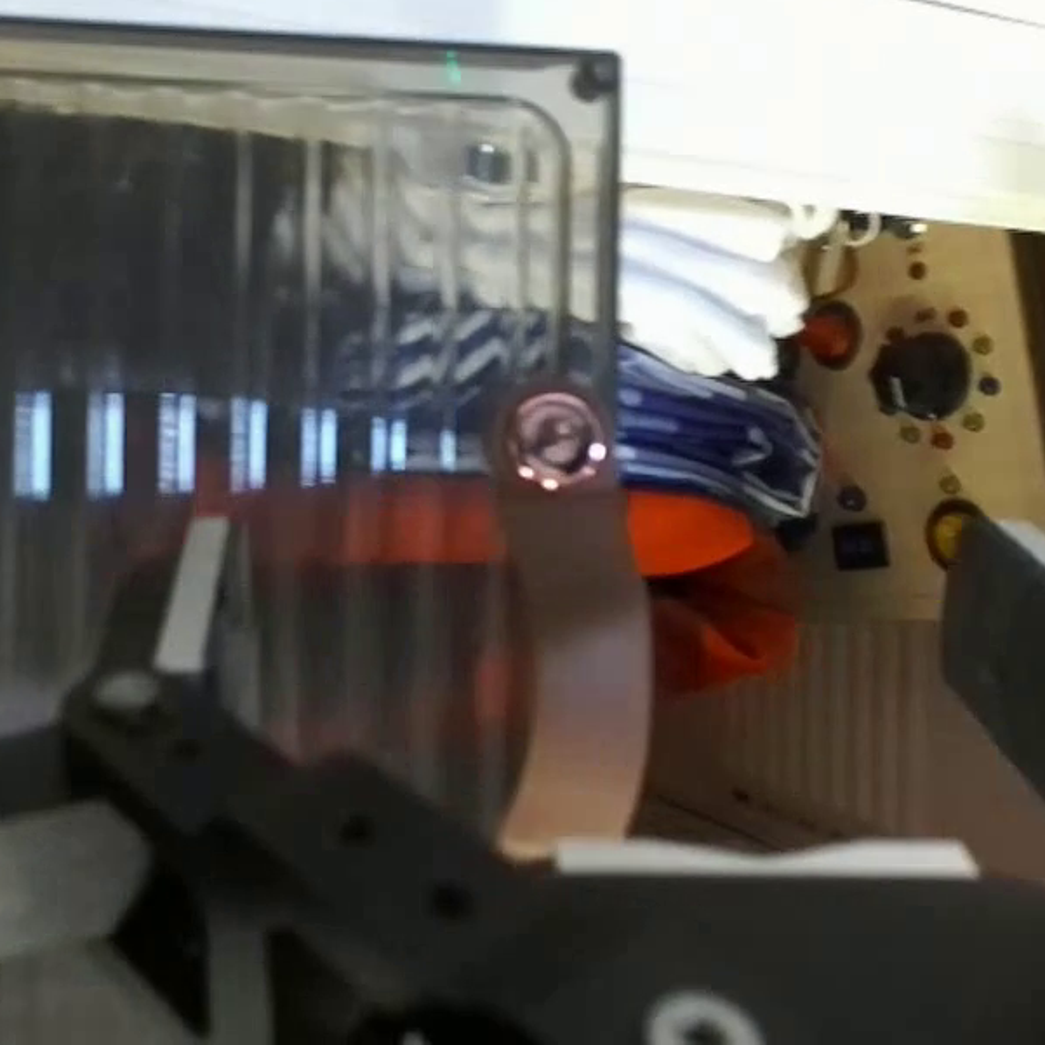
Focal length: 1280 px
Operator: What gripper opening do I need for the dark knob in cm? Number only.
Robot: 3.1
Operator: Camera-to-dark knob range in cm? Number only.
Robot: 40.7
